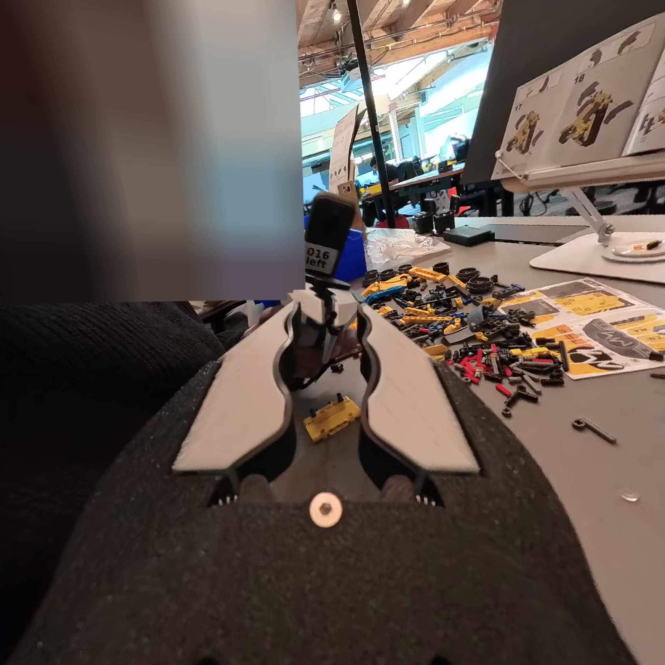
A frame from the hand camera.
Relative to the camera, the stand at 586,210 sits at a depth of 17 inches.
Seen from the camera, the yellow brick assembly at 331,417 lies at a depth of 11 inches.
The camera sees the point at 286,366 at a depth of 4 inches.
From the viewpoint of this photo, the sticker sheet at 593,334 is 11 inches away.
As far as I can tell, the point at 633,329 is 11 inches from the camera.
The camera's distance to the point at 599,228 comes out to 18 inches.
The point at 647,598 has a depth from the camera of 5 inches.
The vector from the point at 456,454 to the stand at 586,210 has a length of 22 inches.
